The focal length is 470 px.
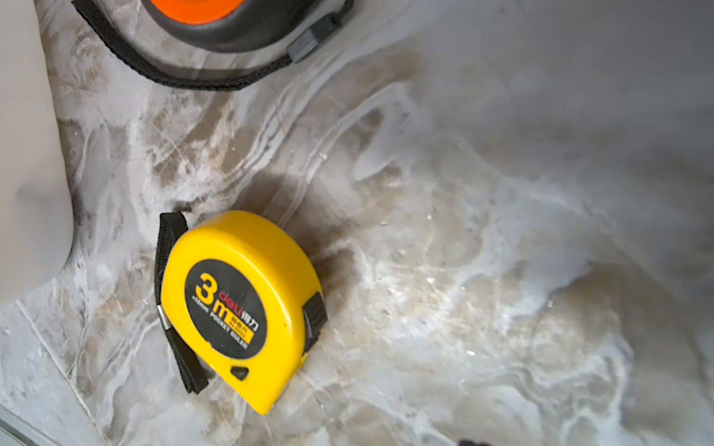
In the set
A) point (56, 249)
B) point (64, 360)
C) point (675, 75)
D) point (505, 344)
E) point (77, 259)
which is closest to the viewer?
point (675, 75)

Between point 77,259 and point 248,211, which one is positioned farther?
point 77,259

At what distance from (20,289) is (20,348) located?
11.2 centimetres

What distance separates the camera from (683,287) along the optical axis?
13.6cm

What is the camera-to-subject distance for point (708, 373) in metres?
0.140

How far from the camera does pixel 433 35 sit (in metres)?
0.137

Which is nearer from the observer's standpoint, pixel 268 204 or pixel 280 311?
pixel 280 311

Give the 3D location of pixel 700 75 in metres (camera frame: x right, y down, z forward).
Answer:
(0.071, -0.030, 0.124)

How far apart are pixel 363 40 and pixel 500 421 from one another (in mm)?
115

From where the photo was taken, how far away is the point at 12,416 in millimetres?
278

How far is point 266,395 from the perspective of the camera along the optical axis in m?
0.158

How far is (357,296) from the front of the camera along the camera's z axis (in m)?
0.166

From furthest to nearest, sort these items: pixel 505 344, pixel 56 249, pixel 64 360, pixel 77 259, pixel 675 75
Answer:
pixel 64 360, pixel 77 259, pixel 56 249, pixel 505 344, pixel 675 75

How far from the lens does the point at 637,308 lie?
0.140 metres

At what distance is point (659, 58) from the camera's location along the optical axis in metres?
0.125

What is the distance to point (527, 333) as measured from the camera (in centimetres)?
15.1

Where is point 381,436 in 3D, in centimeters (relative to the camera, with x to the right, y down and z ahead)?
(0.6, 7.0, 17.7)

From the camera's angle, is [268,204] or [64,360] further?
[64,360]

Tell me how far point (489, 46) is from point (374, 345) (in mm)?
93

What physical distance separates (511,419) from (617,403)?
0.027 metres

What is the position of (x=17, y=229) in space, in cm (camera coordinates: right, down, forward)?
(-13.9, 0.3, 16.6)

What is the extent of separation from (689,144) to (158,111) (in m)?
0.160

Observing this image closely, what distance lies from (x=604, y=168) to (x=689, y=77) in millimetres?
23
